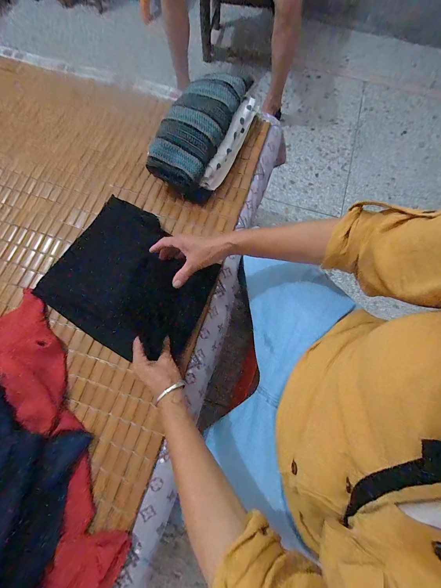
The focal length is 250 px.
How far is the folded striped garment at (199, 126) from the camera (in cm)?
52.9
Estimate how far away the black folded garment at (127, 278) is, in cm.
50.7
